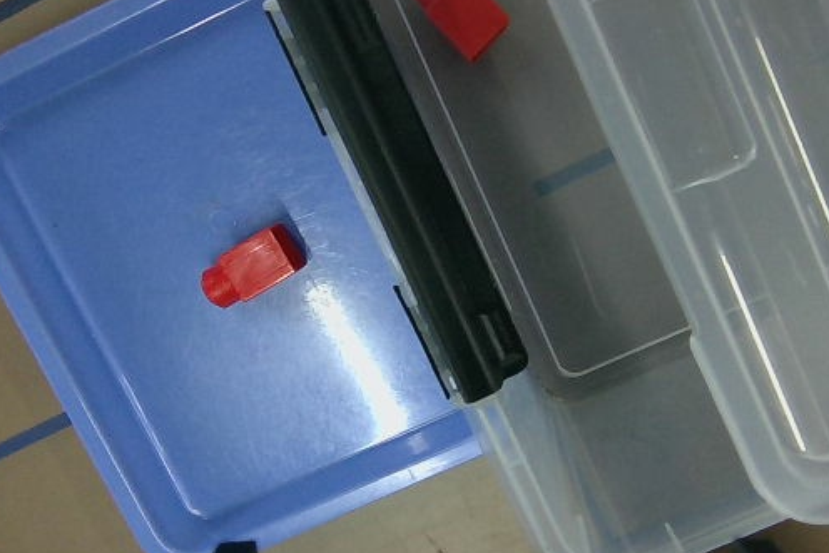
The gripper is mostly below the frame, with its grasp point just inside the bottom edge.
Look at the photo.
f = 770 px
Query: Robot self-check: advance 500 millimetres in gripper direction; still short of the blue tray at (121, 149)?
Result: no
Query: up or down, end-effector frame, gripper line to the blue tray at (121, 149), how far
I need it in millimetres. No need to be exact.
Result: up: 98
Query: How much more must the gripper move forward for its fingers to be level with the red block at (269, 258) in millimetres? No need to be exact.
Result: 302
